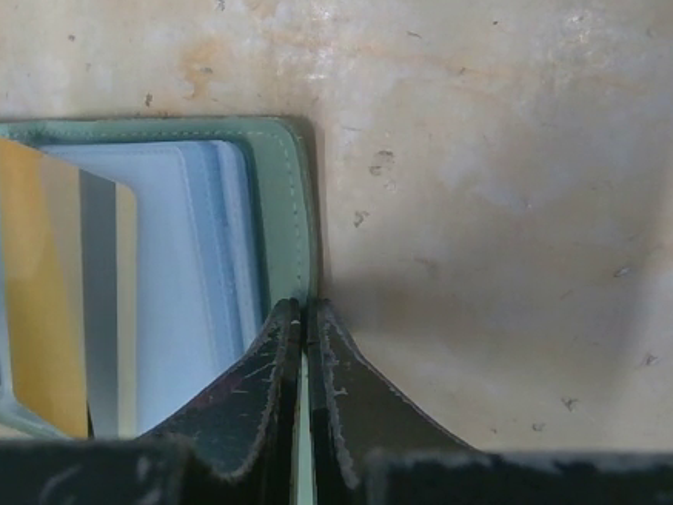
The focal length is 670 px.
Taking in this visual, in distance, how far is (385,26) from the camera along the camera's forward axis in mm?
125

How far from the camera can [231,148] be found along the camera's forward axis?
0.141 metres

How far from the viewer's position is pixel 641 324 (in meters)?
0.120

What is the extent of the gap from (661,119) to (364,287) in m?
0.067

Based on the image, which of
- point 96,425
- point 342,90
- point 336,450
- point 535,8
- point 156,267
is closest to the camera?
point 336,450

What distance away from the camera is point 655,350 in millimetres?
120

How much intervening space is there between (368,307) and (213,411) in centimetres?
6.5

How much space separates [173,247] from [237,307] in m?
0.020

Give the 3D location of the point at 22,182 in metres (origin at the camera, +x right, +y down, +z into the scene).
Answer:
(-0.081, -0.018, 0.169)

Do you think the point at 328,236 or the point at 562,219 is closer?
the point at 562,219

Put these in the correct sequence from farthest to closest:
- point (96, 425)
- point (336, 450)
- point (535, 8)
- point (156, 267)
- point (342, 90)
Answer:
point (96, 425)
point (156, 267)
point (342, 90)
point (535, 8)
point (336, 450)

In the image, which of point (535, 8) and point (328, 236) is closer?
point (535, 8)

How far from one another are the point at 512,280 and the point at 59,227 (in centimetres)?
11.2

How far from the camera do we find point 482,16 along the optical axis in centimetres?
11.6

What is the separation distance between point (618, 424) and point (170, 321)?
100mm

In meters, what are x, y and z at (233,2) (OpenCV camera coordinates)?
(-0.022, -0.053, 0.139)

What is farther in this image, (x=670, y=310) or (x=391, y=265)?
(x=391, y=265)

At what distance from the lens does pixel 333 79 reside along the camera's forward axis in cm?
13.4

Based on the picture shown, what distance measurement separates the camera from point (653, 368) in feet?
0.397

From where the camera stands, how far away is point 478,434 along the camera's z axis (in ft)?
0.469

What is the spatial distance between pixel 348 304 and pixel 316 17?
0.201ft

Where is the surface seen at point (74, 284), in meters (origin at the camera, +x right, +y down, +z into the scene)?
(-0.068, 0.008, 0.172)

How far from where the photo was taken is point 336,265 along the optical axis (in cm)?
14.7
